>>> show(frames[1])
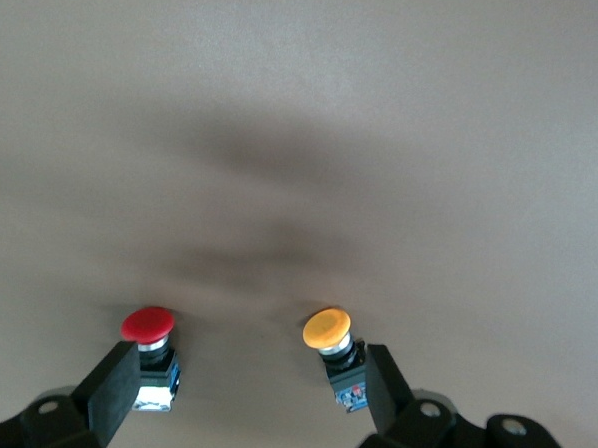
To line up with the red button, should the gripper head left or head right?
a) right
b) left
b) left
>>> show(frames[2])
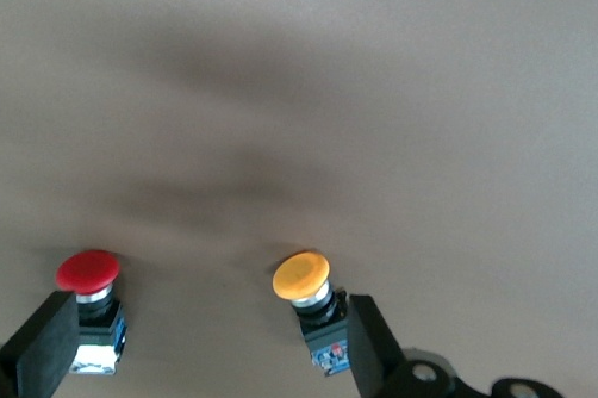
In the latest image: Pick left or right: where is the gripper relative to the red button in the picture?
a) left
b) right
b) right
